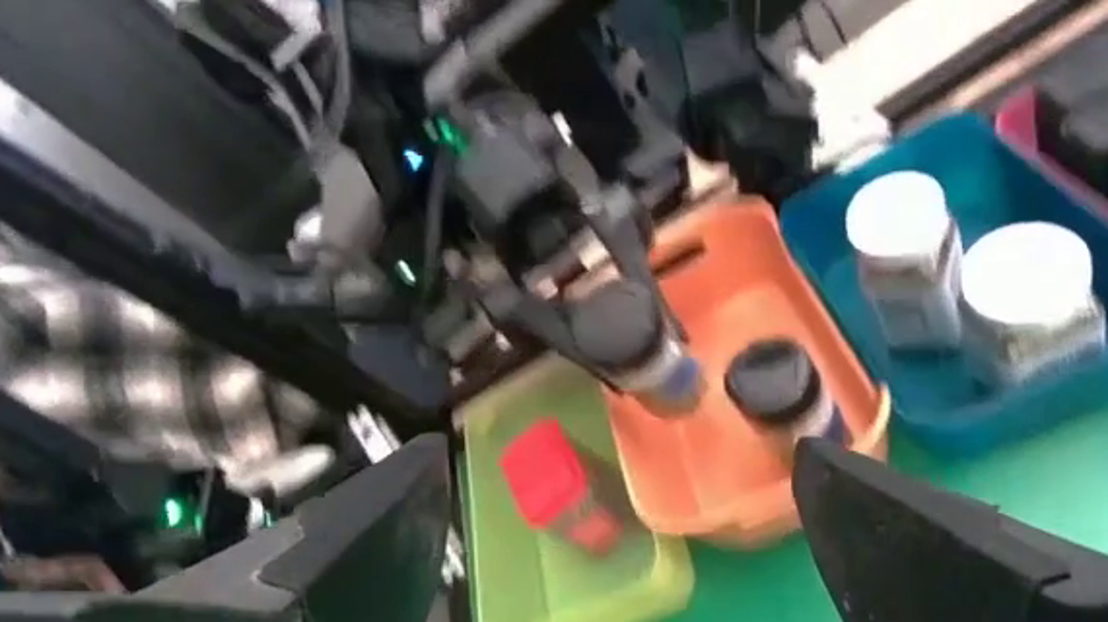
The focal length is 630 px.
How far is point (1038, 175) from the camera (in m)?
0.33
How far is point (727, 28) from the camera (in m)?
0.38
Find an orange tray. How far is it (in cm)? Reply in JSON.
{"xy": [706, 475], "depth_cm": 42.1}
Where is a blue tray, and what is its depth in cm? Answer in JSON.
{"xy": [961, 416], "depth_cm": 30.2}
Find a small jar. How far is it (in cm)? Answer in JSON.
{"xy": [900, 224], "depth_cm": 31.3}
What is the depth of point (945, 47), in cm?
49.9
